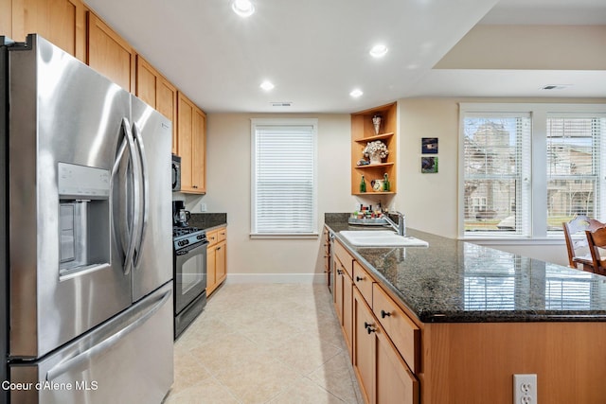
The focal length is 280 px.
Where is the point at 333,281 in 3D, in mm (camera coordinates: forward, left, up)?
(2957, -325, -841)

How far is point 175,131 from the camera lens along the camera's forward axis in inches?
122

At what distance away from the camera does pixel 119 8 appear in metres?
1.77

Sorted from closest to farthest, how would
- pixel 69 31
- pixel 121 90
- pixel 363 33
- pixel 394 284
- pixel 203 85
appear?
pixel 394 284, pixel 121 90, pixel 69 31, pixel 363 33, pixel 203 85

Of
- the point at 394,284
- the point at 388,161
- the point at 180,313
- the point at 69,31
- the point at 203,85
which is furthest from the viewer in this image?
the point at 388,161

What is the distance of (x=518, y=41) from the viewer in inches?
108

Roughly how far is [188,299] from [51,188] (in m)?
1.98

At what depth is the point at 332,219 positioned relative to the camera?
161 inches

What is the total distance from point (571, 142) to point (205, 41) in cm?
439

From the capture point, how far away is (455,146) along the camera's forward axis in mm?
3494

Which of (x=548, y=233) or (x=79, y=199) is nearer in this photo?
(x=79, y=199)

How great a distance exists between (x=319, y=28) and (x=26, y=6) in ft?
5.30

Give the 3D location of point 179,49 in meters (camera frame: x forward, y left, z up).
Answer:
(2.27, 1.00, 1.24)

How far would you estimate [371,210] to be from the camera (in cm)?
404

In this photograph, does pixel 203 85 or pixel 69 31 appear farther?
pixel 203 85

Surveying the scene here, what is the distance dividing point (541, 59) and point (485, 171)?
1.29 meters

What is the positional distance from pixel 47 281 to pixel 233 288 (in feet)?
10.3

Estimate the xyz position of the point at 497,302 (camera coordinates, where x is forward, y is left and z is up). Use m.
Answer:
(0.82, -0.57, -0.29)

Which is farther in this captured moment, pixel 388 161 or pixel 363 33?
pixel 388 161

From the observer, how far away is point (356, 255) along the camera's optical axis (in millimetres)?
1635

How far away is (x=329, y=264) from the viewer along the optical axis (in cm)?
362

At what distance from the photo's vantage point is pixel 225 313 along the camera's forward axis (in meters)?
2.99

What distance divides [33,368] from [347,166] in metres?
3.69
